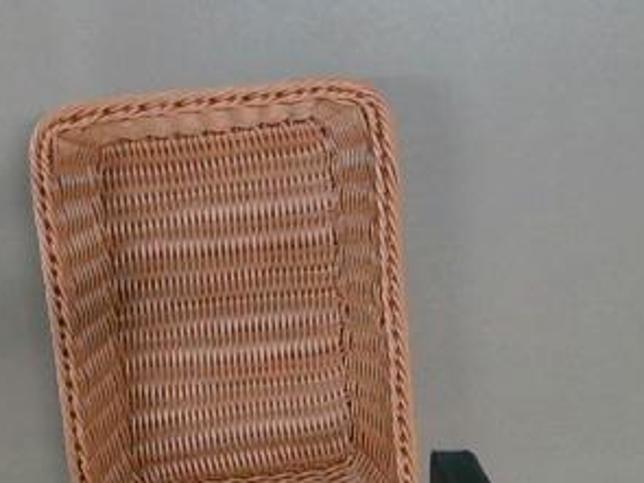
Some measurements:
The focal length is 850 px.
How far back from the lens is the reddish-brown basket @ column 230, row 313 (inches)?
~25.2 inches
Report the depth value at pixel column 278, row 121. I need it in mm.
~607 millimetres
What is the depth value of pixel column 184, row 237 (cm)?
~62.4 centimetres
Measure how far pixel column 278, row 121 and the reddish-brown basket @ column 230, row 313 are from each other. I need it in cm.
~14.9 centimetres
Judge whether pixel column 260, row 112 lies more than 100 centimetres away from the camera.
nope
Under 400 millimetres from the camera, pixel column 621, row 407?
nope
